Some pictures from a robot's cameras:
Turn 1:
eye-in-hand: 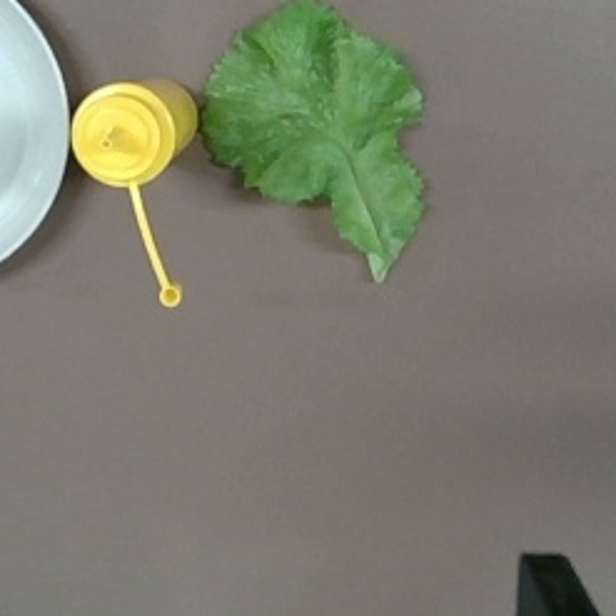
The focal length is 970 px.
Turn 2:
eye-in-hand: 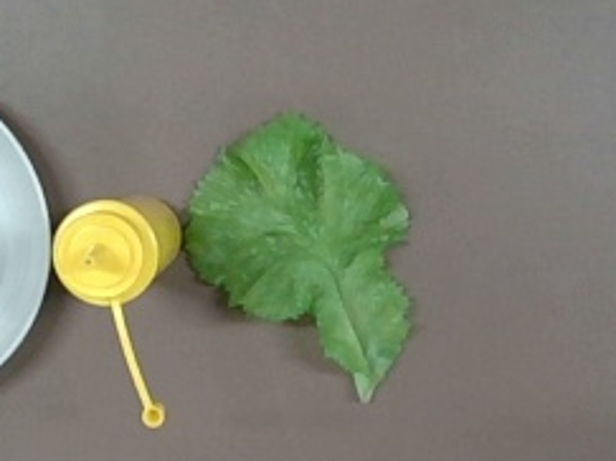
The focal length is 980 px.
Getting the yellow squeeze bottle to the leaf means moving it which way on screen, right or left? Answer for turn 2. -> right
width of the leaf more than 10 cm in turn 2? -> Yes
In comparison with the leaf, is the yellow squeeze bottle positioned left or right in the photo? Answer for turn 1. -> left
